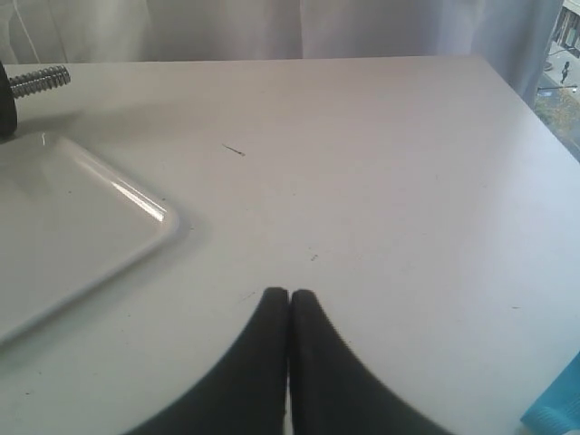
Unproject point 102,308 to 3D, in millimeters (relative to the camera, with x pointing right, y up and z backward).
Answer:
(-129, -76, -313)

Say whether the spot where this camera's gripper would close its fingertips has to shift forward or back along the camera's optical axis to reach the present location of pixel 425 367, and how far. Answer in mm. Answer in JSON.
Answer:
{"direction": "forward", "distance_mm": 143}

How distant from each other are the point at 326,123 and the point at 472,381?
317mm

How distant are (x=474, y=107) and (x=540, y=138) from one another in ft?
0.278

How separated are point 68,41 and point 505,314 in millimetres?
739

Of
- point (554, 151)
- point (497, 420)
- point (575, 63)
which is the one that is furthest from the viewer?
point (575, 63)

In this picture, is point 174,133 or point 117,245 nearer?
point 117,245

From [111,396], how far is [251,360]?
0.223m

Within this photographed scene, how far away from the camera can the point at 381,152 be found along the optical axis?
45.0cm

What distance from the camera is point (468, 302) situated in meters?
0.299

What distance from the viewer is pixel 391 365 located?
10.47 inches

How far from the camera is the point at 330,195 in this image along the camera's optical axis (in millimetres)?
399

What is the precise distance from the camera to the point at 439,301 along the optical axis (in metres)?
0.301

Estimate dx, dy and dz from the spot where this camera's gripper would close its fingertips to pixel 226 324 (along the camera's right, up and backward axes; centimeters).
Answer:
(-4.1, -5.1, -17.6)

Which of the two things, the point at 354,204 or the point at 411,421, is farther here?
the point at 354,204

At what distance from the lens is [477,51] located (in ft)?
2.235

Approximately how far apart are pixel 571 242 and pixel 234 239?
0.256 metres

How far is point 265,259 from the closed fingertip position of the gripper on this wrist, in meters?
0.221

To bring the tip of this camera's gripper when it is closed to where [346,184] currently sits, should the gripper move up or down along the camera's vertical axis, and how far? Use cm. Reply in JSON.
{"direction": "up", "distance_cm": 4.6}

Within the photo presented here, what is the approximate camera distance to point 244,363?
0.257 feet

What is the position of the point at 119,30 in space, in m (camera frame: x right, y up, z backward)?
(-0.269, 0.268, -0.714)

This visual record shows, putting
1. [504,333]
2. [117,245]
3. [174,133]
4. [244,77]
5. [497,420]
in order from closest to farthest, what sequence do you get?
[497,420]
[504,333]
[117,245]
[174,133]
[244,77]

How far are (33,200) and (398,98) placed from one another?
1.344ft

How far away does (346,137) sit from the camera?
18.79 inches

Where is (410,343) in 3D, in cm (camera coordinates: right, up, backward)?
(7.5, -8.9, -27.7)

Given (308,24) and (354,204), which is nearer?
(354,204)

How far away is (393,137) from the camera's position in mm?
472
